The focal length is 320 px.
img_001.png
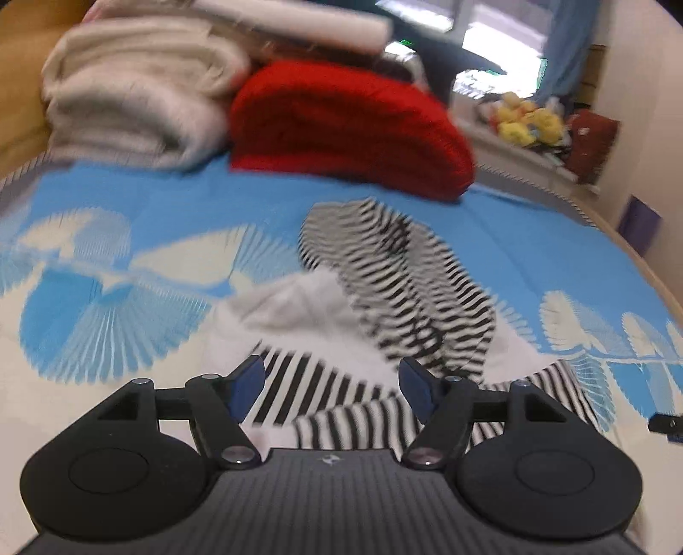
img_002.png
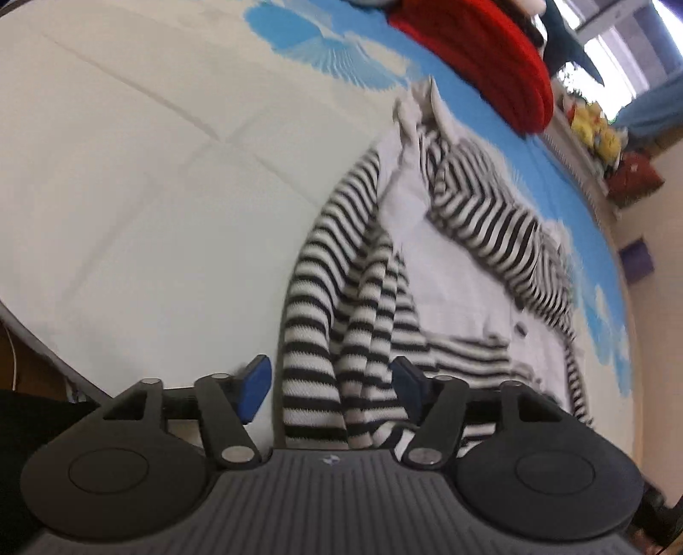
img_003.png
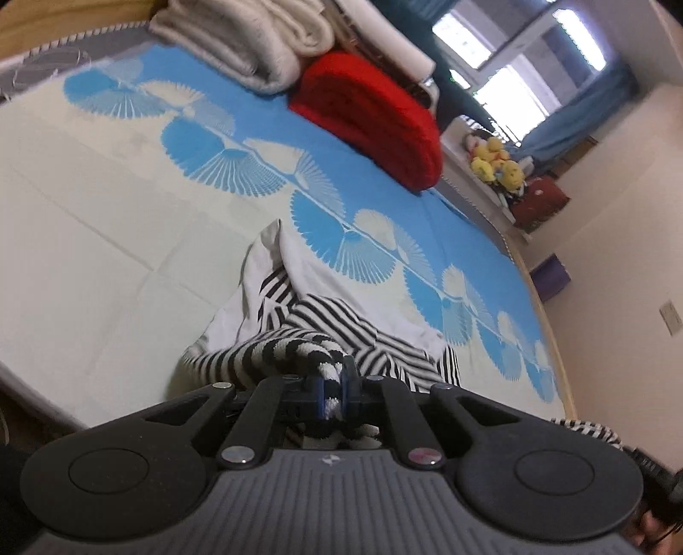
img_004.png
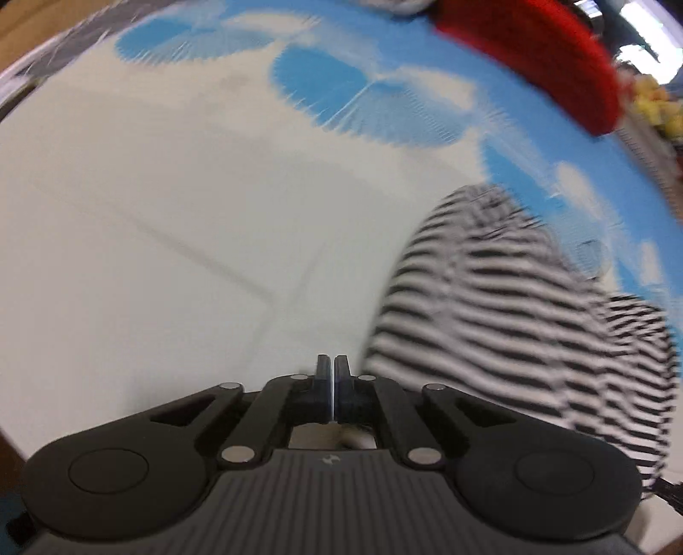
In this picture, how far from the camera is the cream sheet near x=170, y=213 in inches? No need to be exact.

It's about 8 inches away.

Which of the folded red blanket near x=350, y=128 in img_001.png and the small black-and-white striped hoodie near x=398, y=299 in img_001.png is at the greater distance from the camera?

The folded red blanket is deeper.

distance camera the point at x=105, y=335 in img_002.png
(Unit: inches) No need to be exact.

The camera is 6 inches from the point at x=105, y=335 in img_002.png.

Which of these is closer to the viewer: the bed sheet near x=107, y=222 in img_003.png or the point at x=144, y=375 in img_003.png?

Looks like the point at x=144, y=375 in img_003.png.

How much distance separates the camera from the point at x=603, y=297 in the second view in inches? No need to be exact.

Roughly 29 inches.

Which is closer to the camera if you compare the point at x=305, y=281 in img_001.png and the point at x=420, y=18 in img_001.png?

The point at x=305, y=281 in img_001.png sits closer.

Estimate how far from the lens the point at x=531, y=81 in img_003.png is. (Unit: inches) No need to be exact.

Somewhere near 68 inches.

